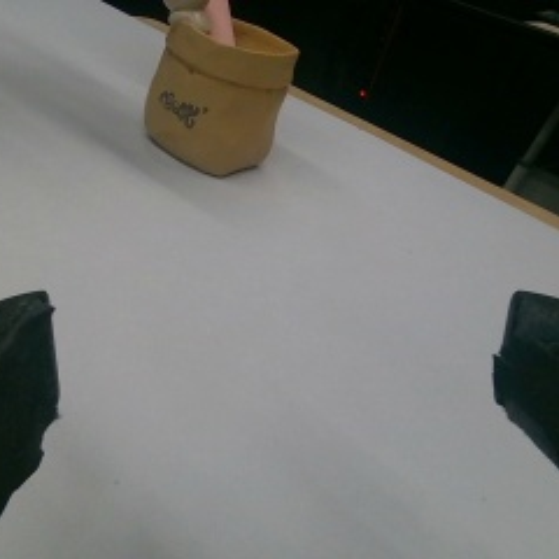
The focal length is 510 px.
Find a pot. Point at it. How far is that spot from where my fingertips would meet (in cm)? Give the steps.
Where the fingertips would meet: at (274, 308), depth ≈ 11.2 cm
Pot: at (217, 101), depth ≈ 28.7 cm
Ahead = object depth - fingertip depth = 28.7 - 11.2 = 17.5 cm
Right of the fingertips ≈ -1.8 cm
Down from the fingertips ≈ -10.7 cm
Straight-line distance = sqrt(ahead^2 + right^2 + down^2) = sqrt(17.5^2 + (-1.8)^2 + (-10.7)^2) = 20.6 cm
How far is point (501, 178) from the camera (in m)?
1.564
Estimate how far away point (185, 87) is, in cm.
29.2
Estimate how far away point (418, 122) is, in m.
1.702
